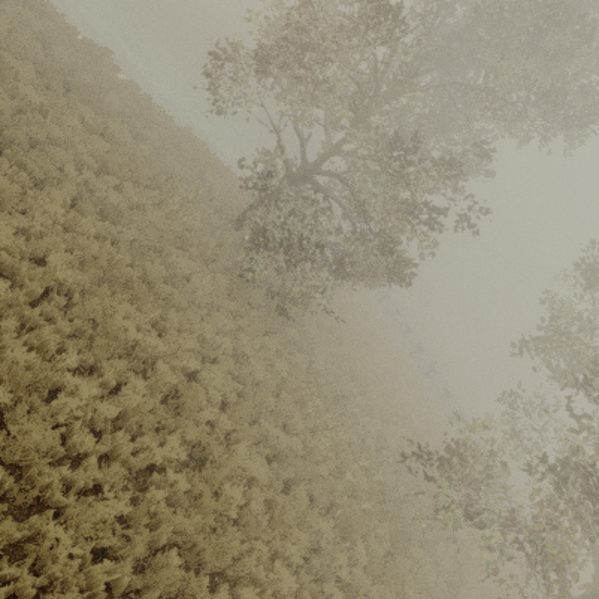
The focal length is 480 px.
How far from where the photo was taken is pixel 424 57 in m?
15.9

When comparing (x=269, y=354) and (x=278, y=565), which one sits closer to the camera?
(x=278, y=565)

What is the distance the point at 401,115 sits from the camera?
64.2 feet

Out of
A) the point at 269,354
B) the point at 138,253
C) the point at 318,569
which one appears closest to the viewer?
the point at 318,569

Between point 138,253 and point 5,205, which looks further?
point 138,253

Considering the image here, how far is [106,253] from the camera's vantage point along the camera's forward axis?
993cm

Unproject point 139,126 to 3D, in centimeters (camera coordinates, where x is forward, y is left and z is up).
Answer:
(1732, 600, 654)

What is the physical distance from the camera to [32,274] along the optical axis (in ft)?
27.0

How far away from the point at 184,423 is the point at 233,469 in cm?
132

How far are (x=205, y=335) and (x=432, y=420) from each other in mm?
17841

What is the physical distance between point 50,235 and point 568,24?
13.9 metres

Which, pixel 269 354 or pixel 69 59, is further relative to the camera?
pixel 69 59

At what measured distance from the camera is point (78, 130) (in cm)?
1314

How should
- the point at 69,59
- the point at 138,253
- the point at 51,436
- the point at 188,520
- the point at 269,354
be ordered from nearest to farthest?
the point at 51,436 < the point at 188,520 < the point at 138,253 < the point at 269,354 < the point at 69,59

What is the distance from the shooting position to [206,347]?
11.9m

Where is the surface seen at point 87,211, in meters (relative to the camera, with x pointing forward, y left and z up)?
(11.23, 5.08, 2.15)

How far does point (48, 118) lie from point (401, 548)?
576 inches

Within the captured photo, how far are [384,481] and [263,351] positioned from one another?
580 centimetres

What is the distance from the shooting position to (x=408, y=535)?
13449 mm

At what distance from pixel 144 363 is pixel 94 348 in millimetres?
1461

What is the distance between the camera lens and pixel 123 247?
37.7ft

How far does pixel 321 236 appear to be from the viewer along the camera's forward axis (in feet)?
58.2

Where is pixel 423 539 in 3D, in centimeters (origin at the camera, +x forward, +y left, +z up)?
(1527, -375, -721)
